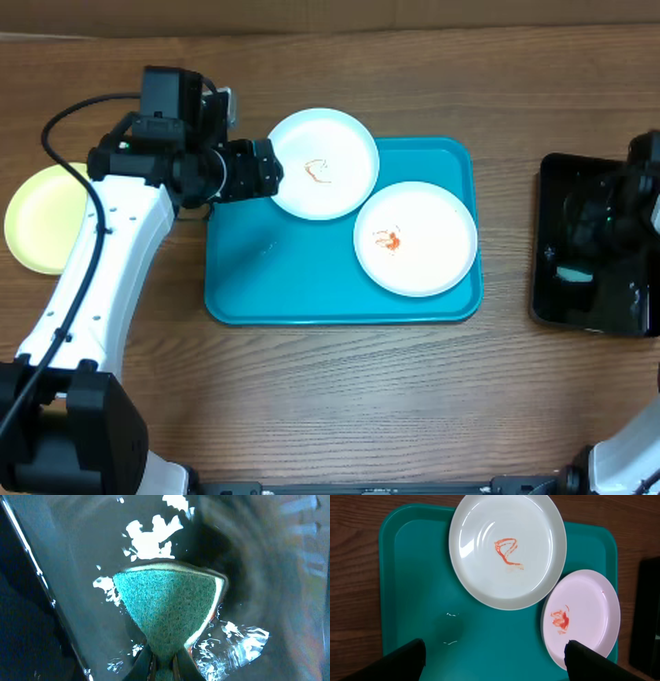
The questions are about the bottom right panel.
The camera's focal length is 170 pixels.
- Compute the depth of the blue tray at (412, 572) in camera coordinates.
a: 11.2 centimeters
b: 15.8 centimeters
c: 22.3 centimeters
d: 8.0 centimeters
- c
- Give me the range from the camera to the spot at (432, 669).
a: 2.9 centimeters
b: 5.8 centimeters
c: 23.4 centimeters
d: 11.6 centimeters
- c
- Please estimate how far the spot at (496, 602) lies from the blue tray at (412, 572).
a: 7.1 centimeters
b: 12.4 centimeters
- b
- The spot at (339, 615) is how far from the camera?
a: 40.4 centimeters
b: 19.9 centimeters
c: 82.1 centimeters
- b
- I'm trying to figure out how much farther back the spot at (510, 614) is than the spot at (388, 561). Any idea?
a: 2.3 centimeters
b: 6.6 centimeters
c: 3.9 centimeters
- b
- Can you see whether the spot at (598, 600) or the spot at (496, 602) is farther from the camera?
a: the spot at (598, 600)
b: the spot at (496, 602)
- a
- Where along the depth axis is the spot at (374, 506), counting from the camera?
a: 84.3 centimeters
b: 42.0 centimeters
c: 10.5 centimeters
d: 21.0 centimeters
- d
